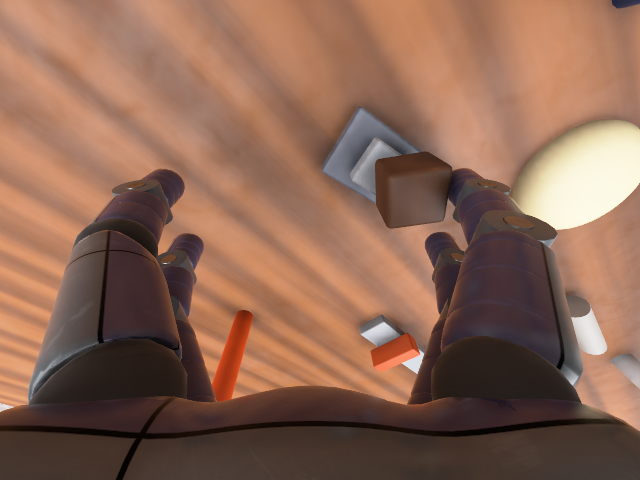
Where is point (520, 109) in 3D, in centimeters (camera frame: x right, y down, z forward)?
(13.5, -8.8, 15.6)

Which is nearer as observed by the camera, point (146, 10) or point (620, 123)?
point (146, 10)

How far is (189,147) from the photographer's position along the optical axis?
0.547 ft

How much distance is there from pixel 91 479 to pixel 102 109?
0.680 ft

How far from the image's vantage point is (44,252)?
0.709 feet

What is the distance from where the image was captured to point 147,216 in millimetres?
93

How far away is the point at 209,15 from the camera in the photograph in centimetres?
12.8

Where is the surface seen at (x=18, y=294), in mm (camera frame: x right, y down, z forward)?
(-320, 58, 246)

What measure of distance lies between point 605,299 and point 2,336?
721 mm

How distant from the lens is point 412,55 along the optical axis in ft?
0.458

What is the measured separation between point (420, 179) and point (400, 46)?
85 mm

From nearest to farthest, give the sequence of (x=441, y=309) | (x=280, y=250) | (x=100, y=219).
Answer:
(x=100, y=219) < (x=441, y=309) < (x=280, y=250)

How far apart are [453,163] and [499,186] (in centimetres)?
7.5

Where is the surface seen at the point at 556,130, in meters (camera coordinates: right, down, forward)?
(0.168, -0.078, 0.164)

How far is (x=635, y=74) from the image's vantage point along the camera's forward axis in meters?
0.147

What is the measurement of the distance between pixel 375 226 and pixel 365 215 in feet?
0.049

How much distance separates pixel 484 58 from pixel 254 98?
0.144 metres

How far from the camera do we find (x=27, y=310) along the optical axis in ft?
0.854

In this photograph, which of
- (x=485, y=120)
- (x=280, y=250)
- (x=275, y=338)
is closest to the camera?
(x=485, y=120)

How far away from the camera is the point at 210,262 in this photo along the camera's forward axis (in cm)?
22.6

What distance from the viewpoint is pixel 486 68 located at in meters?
0.144

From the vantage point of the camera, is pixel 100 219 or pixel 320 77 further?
pixel 320 77

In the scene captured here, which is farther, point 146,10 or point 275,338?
point 275,338
